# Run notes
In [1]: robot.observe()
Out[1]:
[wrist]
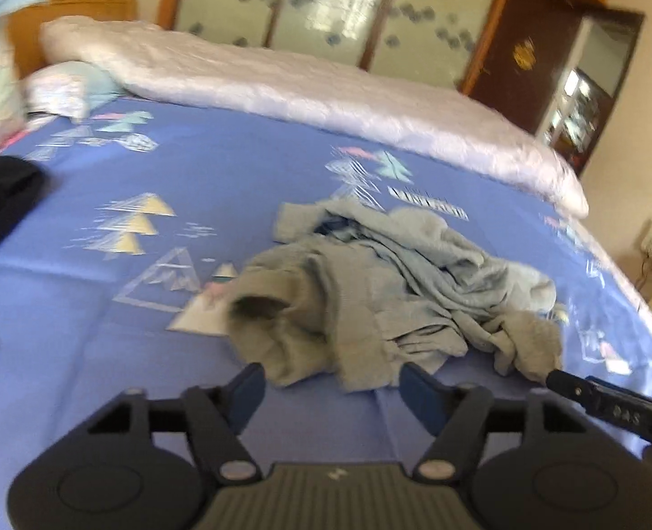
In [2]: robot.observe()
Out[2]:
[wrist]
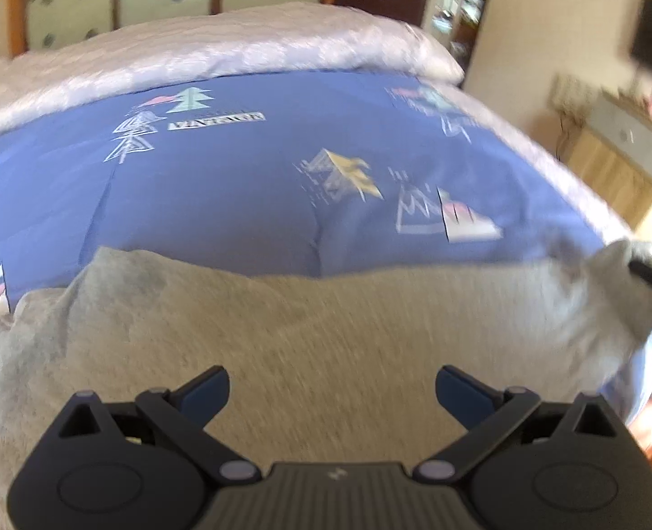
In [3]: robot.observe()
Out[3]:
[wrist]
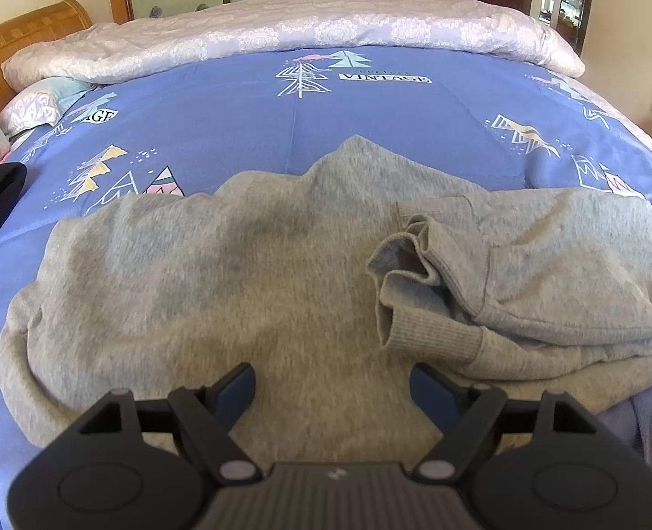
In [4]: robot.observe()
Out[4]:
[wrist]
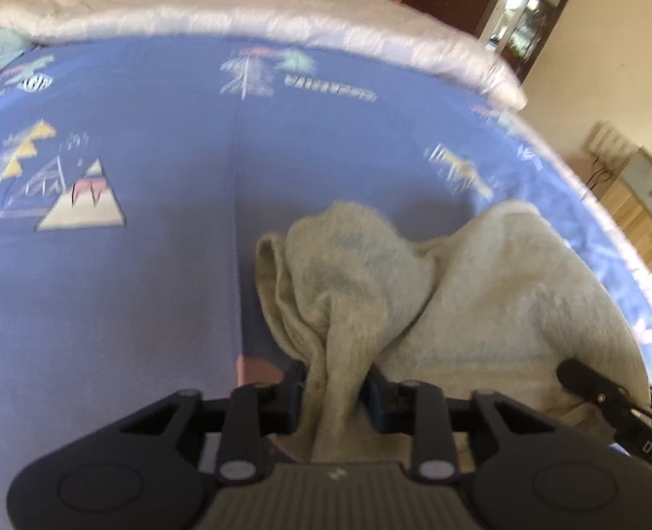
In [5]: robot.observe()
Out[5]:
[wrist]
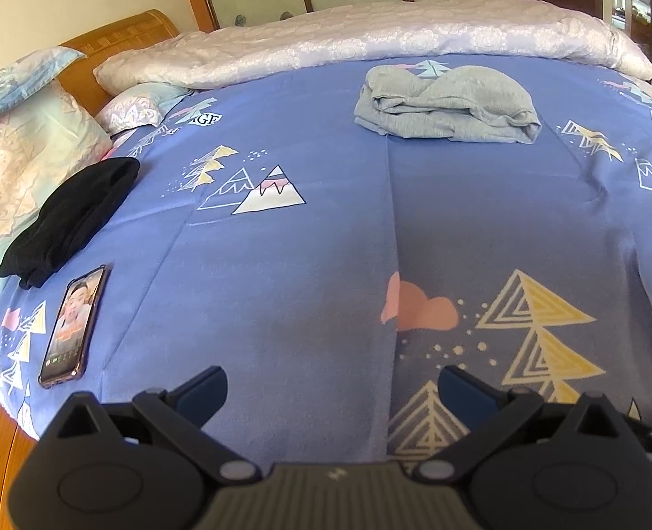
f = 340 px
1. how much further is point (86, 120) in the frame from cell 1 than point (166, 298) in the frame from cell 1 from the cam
Around 25.6 cm, I think.
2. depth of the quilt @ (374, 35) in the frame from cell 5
That's 73.9 cm.
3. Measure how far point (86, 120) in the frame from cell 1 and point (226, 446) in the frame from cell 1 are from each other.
roughly 75.6 cm
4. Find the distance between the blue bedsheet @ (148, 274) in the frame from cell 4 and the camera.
Depth: 20.6 cm.
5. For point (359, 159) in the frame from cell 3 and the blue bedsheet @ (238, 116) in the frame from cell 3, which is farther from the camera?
The blue bedsheet @ (238, 116) in the frame from cell 3, it's more distant.
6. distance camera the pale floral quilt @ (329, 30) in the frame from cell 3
I'd say 67.8 cm.
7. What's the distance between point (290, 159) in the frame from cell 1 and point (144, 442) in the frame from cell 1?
About 55.1 cm.
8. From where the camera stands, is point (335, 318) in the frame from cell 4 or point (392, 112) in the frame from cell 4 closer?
It's point (335, 318) in the frame from cell 4.
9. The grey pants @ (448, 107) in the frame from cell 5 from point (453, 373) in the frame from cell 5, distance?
Somewhere around 36.9 cm.
